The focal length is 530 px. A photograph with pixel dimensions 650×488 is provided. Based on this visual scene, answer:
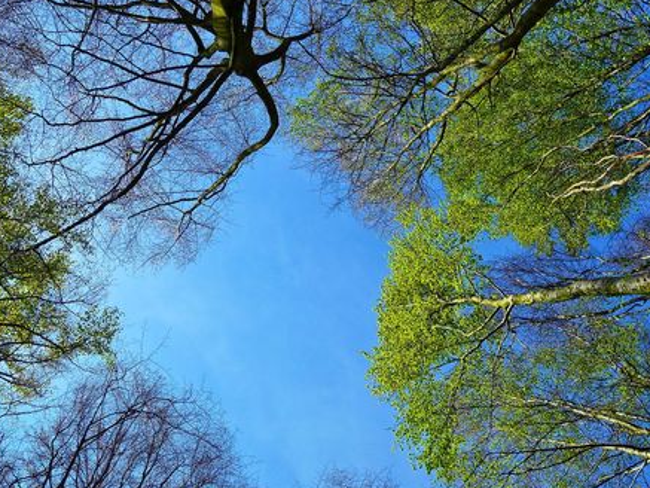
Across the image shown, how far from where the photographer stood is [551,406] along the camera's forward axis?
8.44 m

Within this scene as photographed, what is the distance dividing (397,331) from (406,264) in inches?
54.9

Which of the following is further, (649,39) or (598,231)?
(598,231)

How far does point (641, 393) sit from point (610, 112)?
14.7ft

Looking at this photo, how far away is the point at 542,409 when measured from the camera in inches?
343

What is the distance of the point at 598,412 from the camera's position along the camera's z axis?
292 inches

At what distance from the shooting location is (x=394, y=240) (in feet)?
36.5

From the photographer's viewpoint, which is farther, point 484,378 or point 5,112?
point 484,378

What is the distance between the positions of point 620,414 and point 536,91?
5.22m

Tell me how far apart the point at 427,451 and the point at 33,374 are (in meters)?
6.33

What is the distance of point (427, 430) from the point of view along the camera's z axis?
29.5ft

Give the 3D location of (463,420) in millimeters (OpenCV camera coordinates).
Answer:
(2402, 3084, 9360)

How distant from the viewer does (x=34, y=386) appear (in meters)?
7.55

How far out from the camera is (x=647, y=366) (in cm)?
893

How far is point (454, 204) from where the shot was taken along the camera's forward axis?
10898 millimetres

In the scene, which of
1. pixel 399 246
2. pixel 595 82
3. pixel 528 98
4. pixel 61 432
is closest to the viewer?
pixel 61 432

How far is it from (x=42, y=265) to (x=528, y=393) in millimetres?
7968

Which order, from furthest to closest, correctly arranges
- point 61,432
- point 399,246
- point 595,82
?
point 399,246 > point 595,82 > point 61,432

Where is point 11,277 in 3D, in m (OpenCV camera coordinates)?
(-4.21, 0.45, 6.77)

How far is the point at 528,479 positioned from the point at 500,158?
17.9 ft

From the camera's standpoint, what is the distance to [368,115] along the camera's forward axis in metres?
8.70

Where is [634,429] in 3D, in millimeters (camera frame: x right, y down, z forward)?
(3777, 2274, 6717)

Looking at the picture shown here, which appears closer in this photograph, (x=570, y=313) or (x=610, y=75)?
(x=610, y=75)
